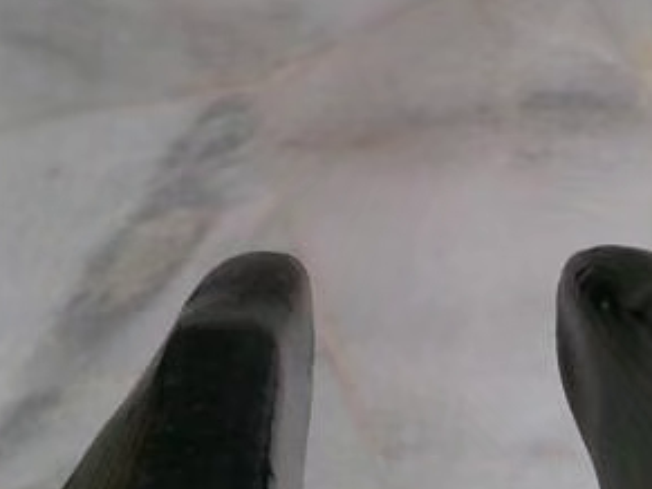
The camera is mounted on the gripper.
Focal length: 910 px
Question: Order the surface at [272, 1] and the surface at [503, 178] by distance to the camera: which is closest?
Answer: the surface at [503, 178]

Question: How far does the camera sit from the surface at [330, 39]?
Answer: 81.9 cm

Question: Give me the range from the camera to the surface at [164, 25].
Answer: 85.8 cm

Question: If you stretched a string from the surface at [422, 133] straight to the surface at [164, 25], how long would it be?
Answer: 27.5 cm

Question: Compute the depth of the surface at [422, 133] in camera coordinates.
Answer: 76.1 cm

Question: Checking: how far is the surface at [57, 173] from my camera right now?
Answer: 83.8 cm

